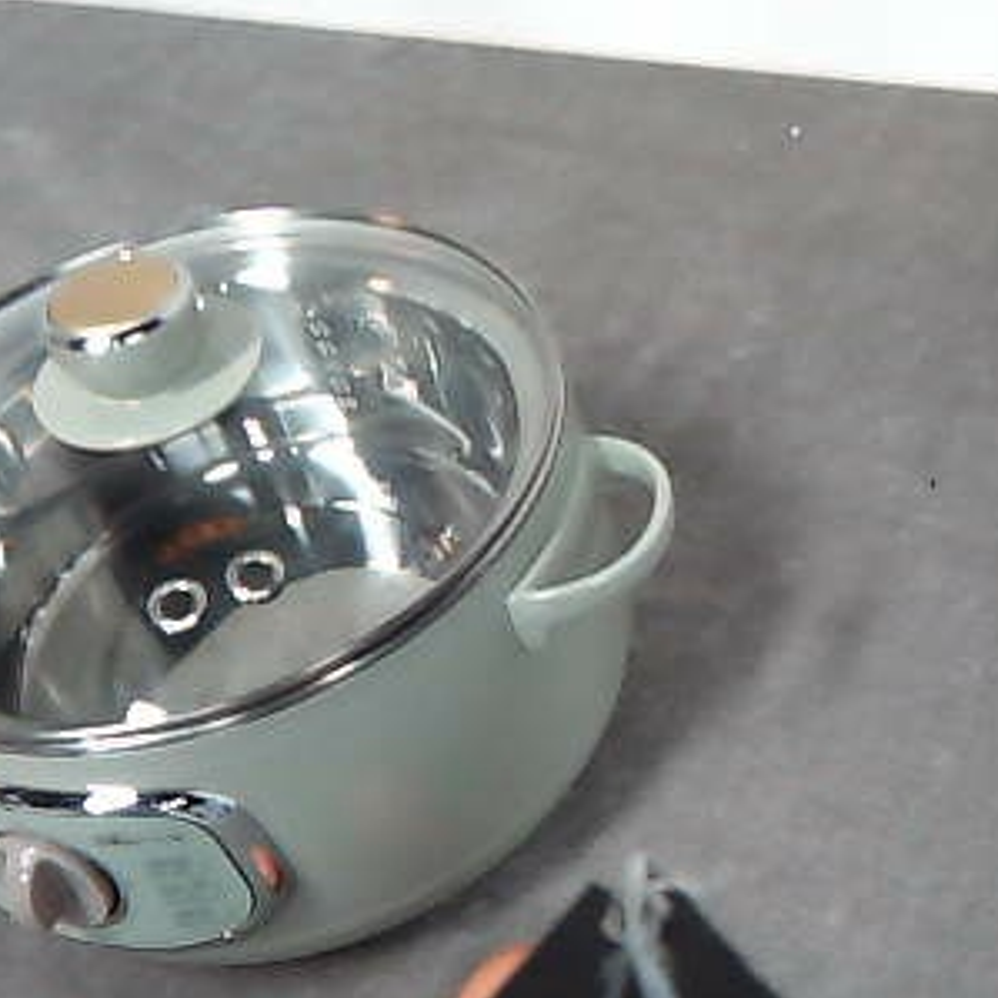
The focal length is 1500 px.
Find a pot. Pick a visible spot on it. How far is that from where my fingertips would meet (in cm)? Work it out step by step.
Where the fingertips would meet: at (646, 916), depth ≈ 13.4 cm
Pot: at (225, 572), depth ≈ 55.1 cm
Forward = object depth − fingertip depth = 55.1 − 13.4 = 41.7 cm
Right of the fingertips ≈ -15.4 cm
Down from the fingertips ≈ -4.6 cm
Total distance = √(forward² + right² + down²) = √(41.7² + (-15.4)² + (-4.6)²) = 44.7 cm
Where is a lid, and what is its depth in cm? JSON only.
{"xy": [208, 462], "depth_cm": 52.9}
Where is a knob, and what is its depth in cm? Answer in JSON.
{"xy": [55, 889], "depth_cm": 42.3}
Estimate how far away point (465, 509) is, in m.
0.53
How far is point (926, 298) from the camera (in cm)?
67.0
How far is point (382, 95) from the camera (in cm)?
85.4
